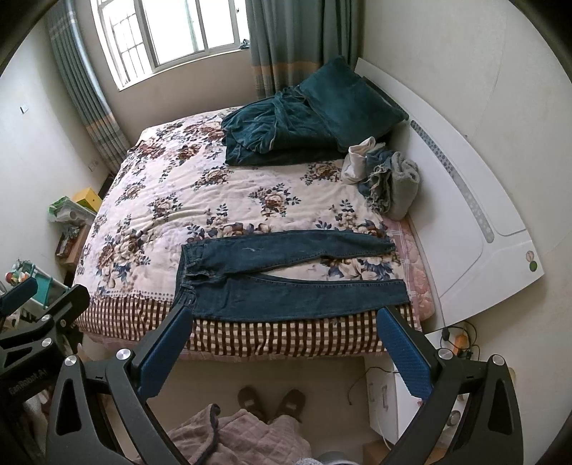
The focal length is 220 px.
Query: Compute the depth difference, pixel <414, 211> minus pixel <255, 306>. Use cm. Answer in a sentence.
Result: Pixel <414, 211> is farther from the camera than pixel <255, 306> by 18.7 centimetres.
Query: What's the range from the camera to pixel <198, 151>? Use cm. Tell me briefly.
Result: Measured from the camera, pixel <198, 151> is 130.0 centimetres away.
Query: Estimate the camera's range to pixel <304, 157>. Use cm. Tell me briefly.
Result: Along the camera's viewing axis, pixel <304, 157> is 115.3 centimetres out.
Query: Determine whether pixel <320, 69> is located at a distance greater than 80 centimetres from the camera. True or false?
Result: true
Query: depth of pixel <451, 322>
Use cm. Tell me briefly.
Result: The z-distance from the camera to pixel <451, 322> is 64.9 centimetres.
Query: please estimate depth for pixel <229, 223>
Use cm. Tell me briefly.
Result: Judging by eye, pixel <229, 223> is 98.4 centimetres from the camera.
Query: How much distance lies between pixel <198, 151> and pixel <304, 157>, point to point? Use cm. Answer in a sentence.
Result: Pixel <304, 157> lies at a distance from pixel <198, 151> of about 71.1 centimetres.
